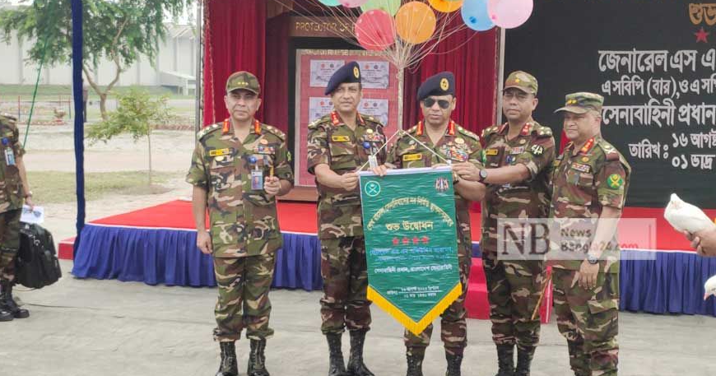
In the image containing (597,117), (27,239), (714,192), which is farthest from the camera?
(714,192)

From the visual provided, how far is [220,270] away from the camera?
4.45 metres

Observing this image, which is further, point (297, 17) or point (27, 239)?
point (297, 17)

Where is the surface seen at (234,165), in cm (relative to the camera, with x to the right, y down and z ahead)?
(-66, -12, 447)

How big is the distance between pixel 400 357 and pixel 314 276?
1.82 metres

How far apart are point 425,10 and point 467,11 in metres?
0.33

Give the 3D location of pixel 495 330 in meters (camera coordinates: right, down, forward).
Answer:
(0.72, 0.74, 4.28)

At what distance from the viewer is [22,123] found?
83.4 feet

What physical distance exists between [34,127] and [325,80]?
19.9 meters

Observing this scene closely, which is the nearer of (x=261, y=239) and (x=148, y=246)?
(x=261, y=239)

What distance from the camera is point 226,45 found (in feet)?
28.6

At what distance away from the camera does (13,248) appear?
5.90 meters

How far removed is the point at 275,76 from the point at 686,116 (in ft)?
13.7

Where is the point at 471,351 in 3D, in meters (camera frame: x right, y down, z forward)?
(0.71, 1.02, 5.09)

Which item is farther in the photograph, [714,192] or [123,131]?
[123,131]

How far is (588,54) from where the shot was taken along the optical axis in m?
7.94

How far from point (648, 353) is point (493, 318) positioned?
4.56 ft

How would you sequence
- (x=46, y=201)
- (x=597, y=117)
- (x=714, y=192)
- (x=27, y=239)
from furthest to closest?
(x=46, y=201) → (x=714, y=192) → (x=27, y=239) → (x=597, y=117)

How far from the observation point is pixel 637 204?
7.99m

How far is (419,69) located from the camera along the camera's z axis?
8223mm

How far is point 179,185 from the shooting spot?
14.6 metres

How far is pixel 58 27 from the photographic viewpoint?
884 inches

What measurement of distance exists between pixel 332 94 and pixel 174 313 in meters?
2.43
